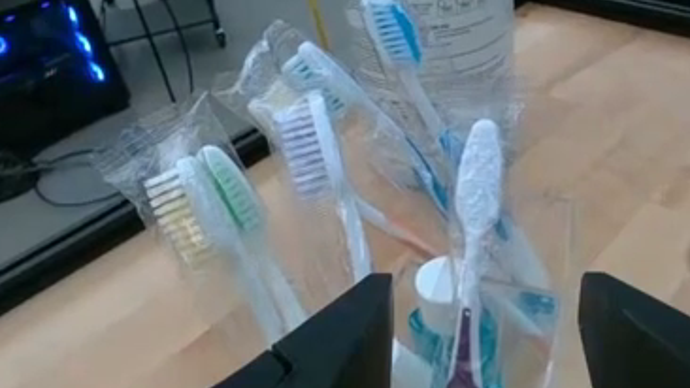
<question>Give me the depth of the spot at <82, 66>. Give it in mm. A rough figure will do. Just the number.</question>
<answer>2378</answer>
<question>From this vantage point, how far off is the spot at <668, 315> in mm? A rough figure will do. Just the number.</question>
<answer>80</answer>
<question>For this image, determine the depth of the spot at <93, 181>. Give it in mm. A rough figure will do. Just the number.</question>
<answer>2133</answer>
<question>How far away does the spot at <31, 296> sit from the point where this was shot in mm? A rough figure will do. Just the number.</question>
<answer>400</answer>
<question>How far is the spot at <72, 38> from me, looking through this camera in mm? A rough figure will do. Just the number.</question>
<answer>2321</answer>
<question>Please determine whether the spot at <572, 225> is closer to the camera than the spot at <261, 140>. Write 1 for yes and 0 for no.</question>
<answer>1</answer>
